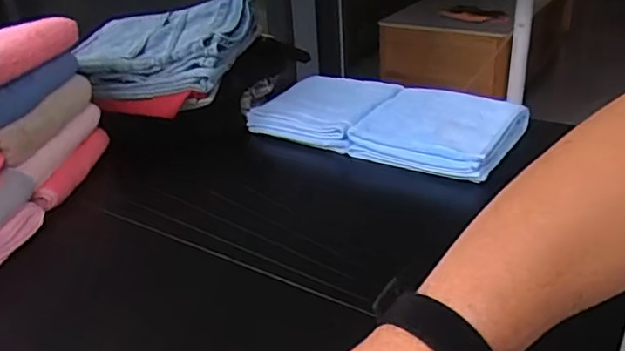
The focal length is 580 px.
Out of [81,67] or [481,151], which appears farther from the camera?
[81,67]

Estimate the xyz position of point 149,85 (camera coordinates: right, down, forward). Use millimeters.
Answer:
(-208, -115, 737)

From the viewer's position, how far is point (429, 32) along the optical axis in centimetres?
234.1

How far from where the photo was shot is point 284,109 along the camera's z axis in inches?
31.36

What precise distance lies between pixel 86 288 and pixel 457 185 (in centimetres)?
46.3

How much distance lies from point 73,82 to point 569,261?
2.075ft

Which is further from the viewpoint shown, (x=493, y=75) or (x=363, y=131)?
(x=493, y=75)

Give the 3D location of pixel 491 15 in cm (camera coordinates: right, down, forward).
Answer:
(77.4, -69.5, 247.7)

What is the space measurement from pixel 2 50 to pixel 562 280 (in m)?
0.563

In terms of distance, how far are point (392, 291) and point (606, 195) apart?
11.8 cm

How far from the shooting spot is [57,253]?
26.83 inches

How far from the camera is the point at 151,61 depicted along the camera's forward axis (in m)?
0.743

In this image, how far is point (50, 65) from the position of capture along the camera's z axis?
67.0 cm

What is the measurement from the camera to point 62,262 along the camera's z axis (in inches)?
27.08

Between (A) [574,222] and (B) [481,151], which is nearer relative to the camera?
(A) [574,222]

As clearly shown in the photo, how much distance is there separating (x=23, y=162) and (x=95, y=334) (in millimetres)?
246

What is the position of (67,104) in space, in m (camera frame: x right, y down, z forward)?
(-0.296, -0.085, 0.698)

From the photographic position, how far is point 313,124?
0.753m

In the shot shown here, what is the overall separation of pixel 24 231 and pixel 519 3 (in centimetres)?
129.2

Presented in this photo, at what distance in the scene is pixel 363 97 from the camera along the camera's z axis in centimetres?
79.6

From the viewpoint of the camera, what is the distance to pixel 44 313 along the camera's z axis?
2.291 feet

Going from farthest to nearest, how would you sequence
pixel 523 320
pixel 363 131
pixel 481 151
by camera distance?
pixel 363 131
pixel 481 151
pixel 523 320

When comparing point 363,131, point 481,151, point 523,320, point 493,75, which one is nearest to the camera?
point 523,320
